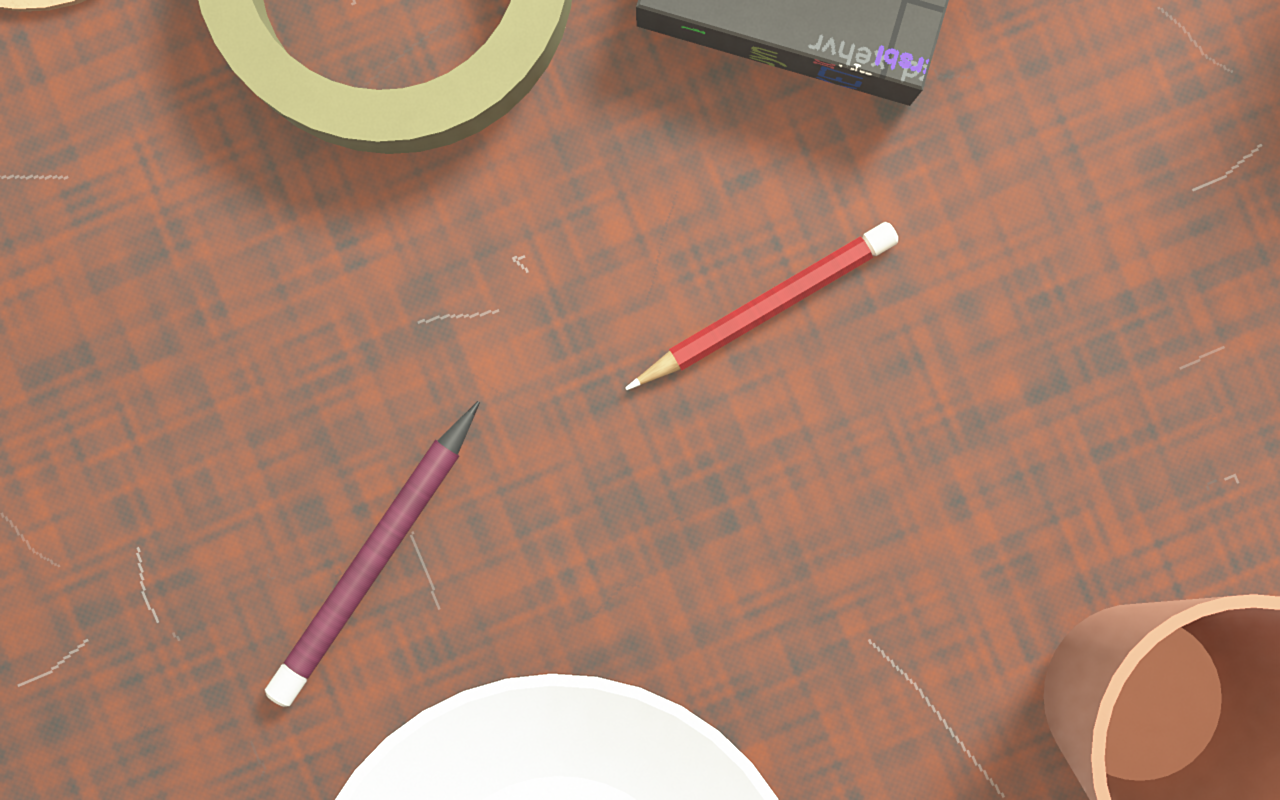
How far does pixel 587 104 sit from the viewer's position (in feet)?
1.85

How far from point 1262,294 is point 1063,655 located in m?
0.12

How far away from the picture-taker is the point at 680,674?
56.0cm

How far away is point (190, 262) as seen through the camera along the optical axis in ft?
1.84

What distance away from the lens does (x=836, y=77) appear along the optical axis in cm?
55.3

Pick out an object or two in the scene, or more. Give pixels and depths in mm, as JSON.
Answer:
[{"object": "pen", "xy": [369, 562], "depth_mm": 552}]

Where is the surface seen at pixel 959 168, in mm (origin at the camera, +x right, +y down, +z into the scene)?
(91, -66, 563)

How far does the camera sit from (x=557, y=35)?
551mm

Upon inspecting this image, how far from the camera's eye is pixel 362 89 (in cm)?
53.9

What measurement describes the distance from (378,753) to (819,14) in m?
0.23

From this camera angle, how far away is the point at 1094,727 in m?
0.45

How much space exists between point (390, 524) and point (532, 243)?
8.9 cm

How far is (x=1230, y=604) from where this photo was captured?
1.482 ft

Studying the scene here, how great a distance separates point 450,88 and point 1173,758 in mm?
276

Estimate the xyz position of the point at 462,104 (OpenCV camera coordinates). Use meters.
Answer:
(-0.049, -0.081, 0.539)
